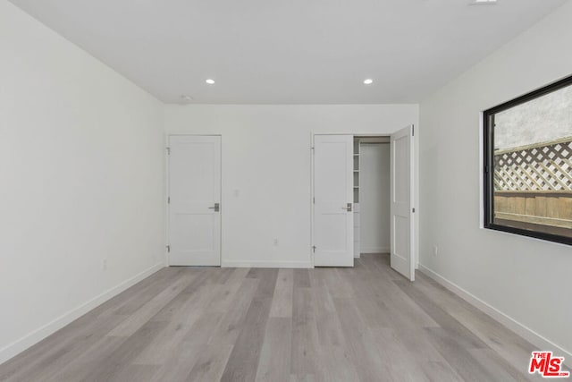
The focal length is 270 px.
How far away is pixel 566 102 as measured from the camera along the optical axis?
2047mm

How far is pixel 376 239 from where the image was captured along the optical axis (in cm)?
533

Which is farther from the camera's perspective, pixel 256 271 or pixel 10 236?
pixel 256 271

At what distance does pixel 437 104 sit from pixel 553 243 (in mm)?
2302

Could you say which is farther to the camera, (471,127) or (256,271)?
(256,271)

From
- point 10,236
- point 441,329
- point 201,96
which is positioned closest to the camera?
point 10,236

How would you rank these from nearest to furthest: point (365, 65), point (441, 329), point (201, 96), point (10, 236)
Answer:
point (10, 236) → point (441, 329) → point (365, 65) → point (201, 96)

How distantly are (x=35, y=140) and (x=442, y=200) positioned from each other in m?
4.36

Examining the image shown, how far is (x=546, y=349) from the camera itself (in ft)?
6.80

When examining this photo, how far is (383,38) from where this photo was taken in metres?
2.45

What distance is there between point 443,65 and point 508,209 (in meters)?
1.65

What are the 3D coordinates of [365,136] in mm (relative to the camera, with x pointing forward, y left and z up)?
(4527, -1331, 907)

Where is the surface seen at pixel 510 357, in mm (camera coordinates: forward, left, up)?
(2002, -1654, -1223)

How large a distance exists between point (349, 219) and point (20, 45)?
13.5ft

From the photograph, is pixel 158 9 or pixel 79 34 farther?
pixel 79 34

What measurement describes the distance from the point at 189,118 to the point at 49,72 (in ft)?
6.94

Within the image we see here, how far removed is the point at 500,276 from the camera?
2586 mm

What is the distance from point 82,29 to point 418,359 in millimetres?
3799

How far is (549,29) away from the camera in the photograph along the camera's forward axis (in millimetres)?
2107

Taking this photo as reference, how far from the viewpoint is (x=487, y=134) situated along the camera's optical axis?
2859 millimetres

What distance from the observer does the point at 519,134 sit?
2484 mm

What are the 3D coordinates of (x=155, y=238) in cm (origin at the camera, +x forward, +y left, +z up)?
(412, 198, -72)

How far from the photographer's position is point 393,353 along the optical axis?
2045 millimetres
